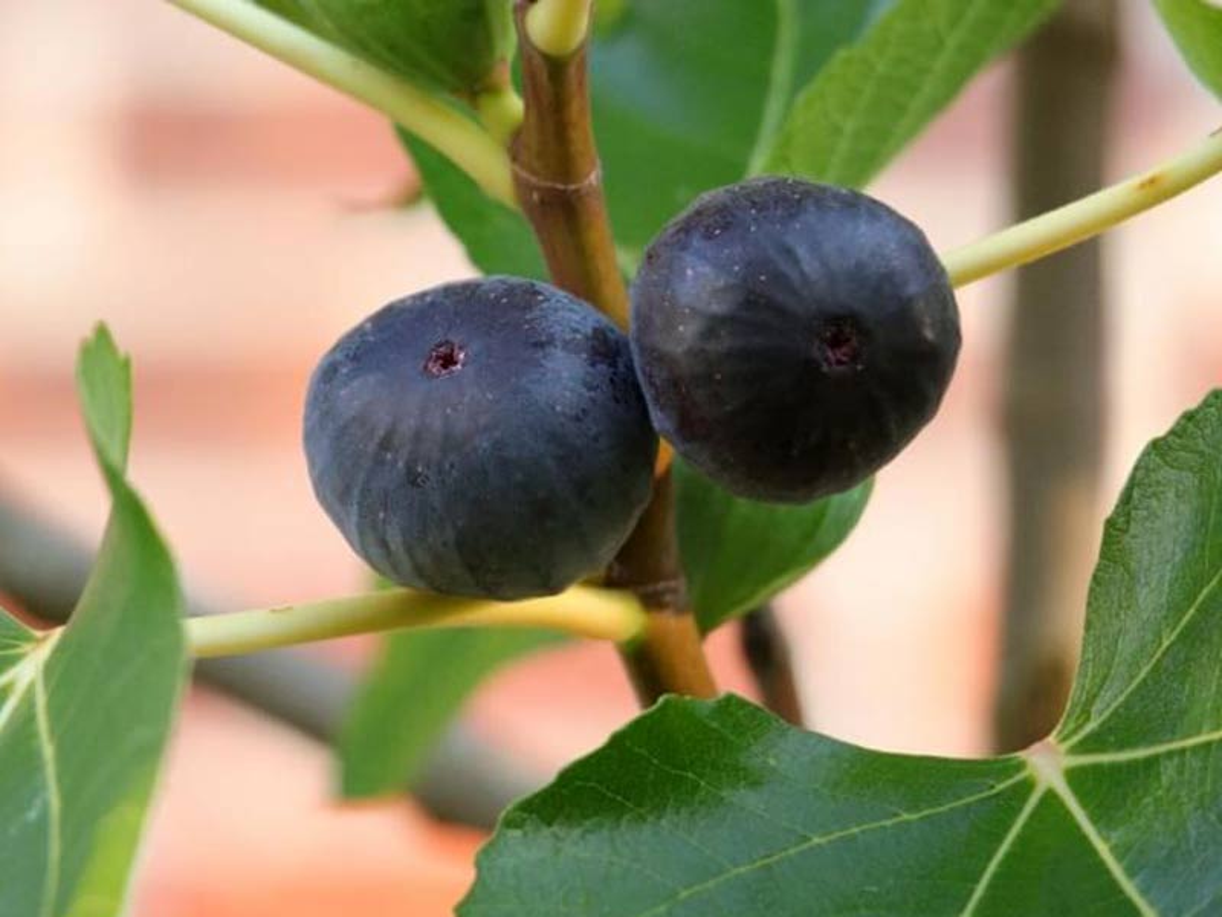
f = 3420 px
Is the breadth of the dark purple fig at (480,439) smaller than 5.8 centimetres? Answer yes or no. yes
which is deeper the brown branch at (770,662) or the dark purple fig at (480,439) the brown branch
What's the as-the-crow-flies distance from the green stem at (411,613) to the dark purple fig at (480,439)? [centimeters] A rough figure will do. 3 centimetres
